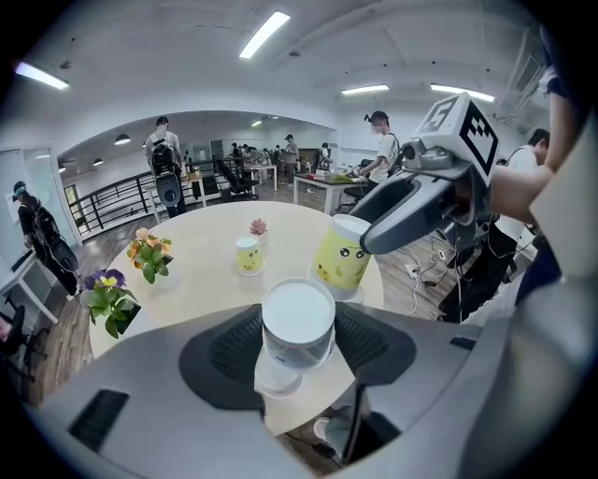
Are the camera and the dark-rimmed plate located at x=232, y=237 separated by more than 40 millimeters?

No dark-rimmed plate in this image

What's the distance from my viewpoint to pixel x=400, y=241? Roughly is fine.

~105 millimeters

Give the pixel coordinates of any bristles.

Bristles not found

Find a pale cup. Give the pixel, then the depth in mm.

x=298, y=327, 78 millimeters

